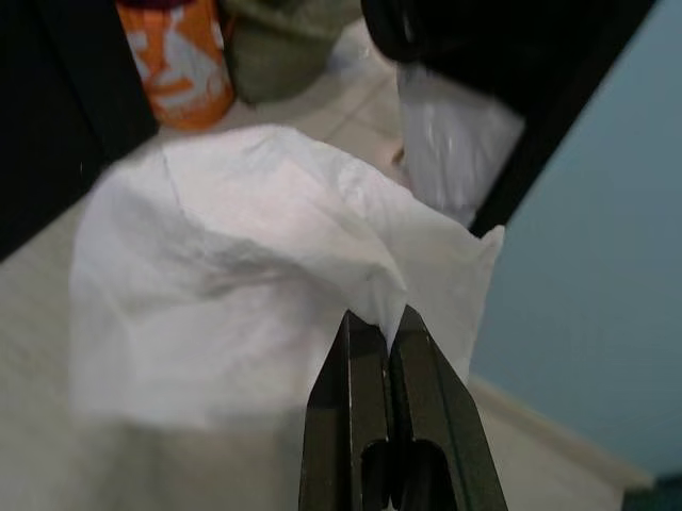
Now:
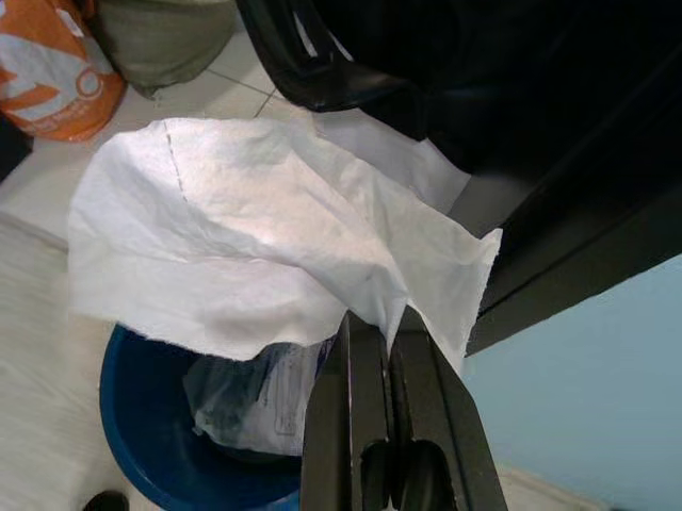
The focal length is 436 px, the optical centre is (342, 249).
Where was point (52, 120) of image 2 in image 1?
[181, 110]
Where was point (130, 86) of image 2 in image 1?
[238, 98]
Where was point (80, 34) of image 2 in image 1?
[221, 44]
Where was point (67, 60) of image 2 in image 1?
[207, 62]
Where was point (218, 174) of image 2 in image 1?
moved
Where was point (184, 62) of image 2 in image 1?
[285, 84]
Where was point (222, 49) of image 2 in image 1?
[314, 81]
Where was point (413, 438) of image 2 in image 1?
on the gripper
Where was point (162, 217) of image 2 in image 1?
moved
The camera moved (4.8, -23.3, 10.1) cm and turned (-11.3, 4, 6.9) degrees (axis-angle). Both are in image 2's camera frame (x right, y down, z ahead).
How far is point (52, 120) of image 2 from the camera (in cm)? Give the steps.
Match in image 1: (181, 110)
Lens distortion: small
Corrected for the turn = (181, 110) rotated by (11.3, -4, -6.9) degrees = (107, 27)
Shift in y = 27 - 120 = -93 px
Pixels from centre = 27 - 249 = -222 px
Depth = (focal length · move down - pixels from centre · move ahead) / shift = (436 · (-23.3) - (-222) · 10.1) / (-93) = (-10158.8 - (-2242.2)) / (-93) = -7916.6 / (-93) = 85.1 cm
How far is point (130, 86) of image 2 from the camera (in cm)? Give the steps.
Match in image 1: (238, 98)
Lens distortion: small
Corrected for the turn = (238, 98) rotated by (11.3, -4, -6.9) degrees = (169, 6)
Shift in y = 6 - 86 = -80 px
Pixels from centre = 6 - 249 = -243 px
Depth = (focal length · move down - pixels from centre · move ahead) / shift = (436 · (-23.3) - (-243) · 10.1) / (-80) = (-10158.8 - (-2454.3)) / (-80) = -7704.5 / (-80) = 96.3 cm
